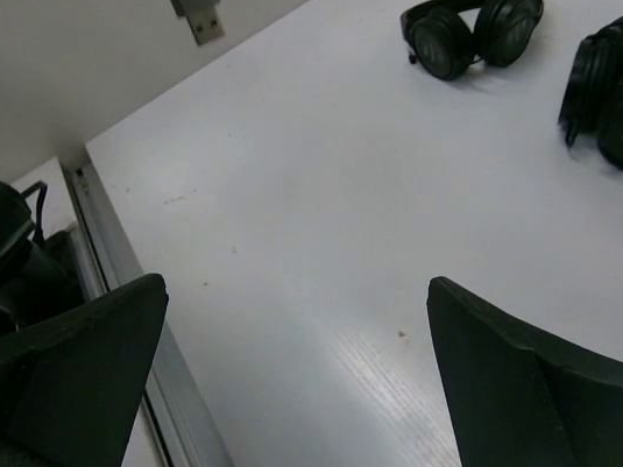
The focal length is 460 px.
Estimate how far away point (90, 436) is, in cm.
10.1
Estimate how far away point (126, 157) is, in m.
0.609
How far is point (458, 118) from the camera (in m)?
0.437
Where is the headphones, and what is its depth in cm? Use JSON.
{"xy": [439, 39], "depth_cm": 44.8}
